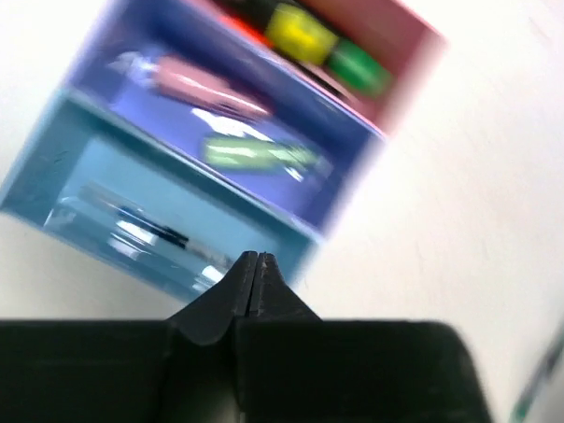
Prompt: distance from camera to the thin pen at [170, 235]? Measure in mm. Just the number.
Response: 277

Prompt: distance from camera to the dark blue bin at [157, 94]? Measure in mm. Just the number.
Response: 268

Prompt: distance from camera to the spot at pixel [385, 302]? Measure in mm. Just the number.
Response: 327

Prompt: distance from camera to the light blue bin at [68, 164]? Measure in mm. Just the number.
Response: 246

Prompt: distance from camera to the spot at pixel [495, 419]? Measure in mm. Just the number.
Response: 364

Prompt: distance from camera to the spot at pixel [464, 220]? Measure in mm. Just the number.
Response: 339

